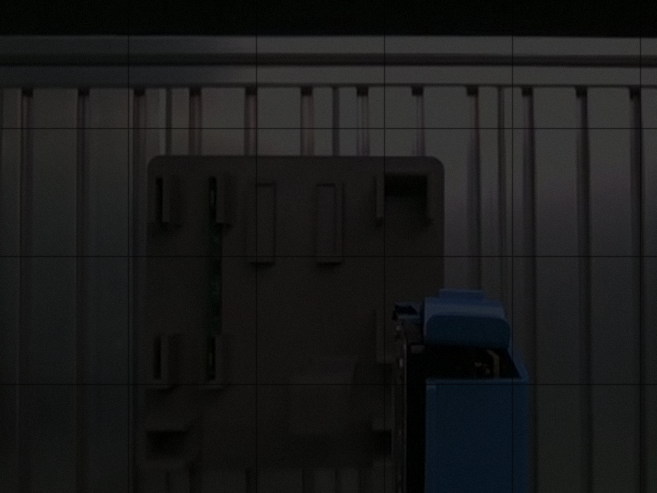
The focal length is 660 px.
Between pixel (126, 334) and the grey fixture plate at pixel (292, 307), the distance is 119 millimetres.
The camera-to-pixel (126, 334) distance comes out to 478 millimetres.
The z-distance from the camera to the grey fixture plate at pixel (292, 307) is 460 millimetres.
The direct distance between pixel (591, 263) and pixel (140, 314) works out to 322 millimetres.
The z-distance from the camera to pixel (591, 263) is 452 millimetres.
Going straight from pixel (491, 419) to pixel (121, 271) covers 404 millimetres.
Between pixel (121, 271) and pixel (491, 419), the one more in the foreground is pixel (491, 419).
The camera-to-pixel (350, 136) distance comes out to 471 millimetres.
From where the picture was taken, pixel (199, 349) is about 449 millimetres away.
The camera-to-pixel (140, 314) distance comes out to 478 millimetres.
